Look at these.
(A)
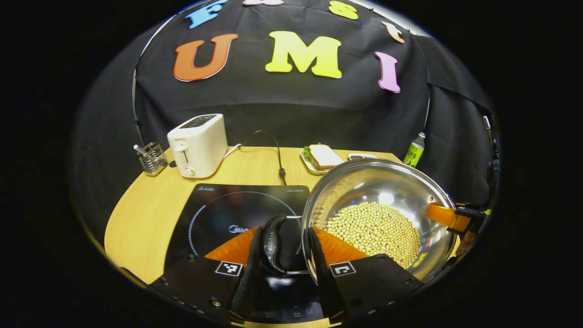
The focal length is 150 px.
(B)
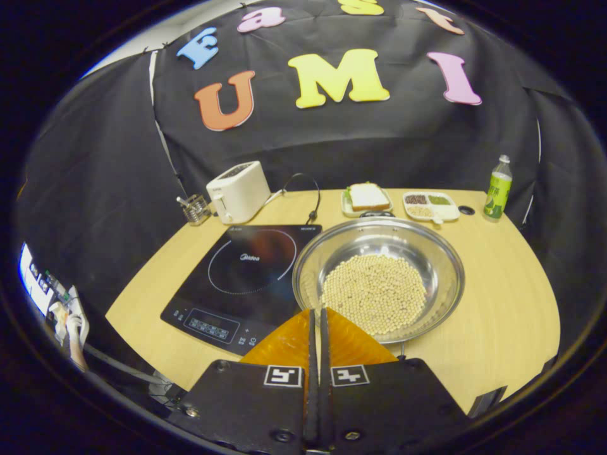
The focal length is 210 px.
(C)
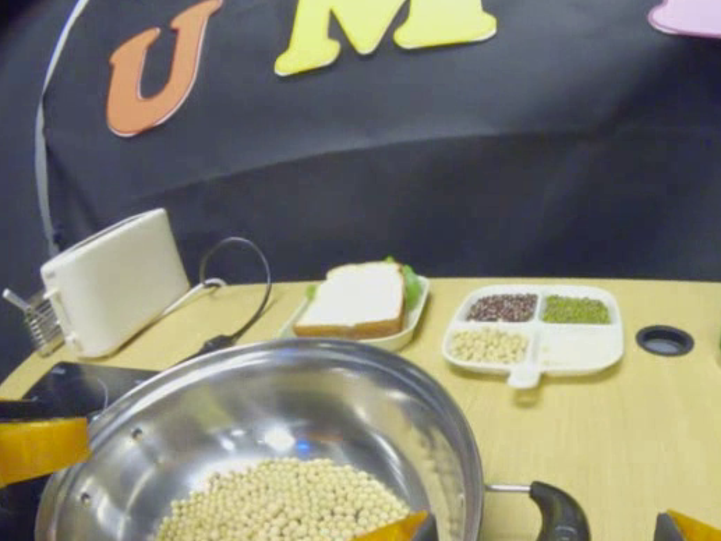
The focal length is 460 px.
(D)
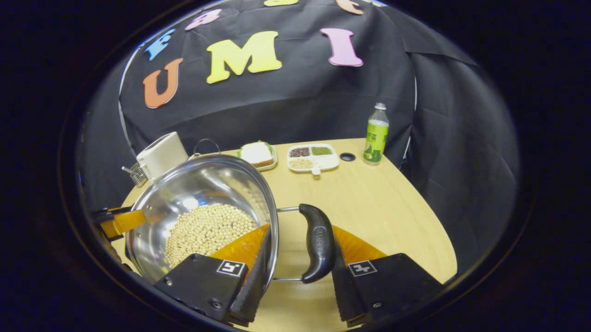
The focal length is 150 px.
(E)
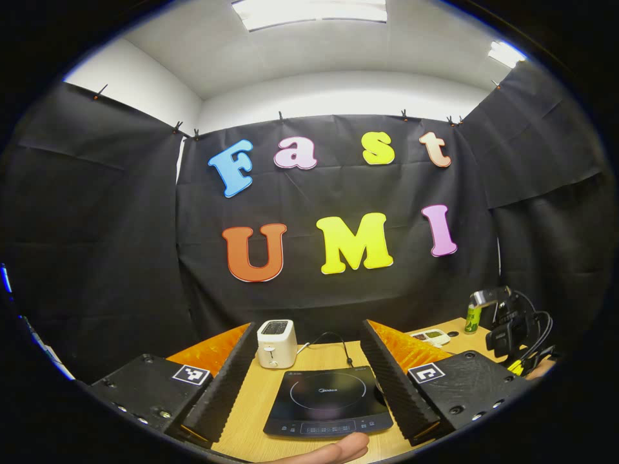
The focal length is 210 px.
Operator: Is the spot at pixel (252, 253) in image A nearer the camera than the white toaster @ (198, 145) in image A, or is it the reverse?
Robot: The spot at pixel (252, 253) in image A.
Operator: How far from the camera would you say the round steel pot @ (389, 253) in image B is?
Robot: 14.4 in.
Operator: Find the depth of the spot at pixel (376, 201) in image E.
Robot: 38.4 in.
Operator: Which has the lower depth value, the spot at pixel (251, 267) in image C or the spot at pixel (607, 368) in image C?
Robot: The spot at pixel (607, 368) in image C.
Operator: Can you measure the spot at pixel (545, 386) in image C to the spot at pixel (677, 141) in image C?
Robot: 18.1 in.
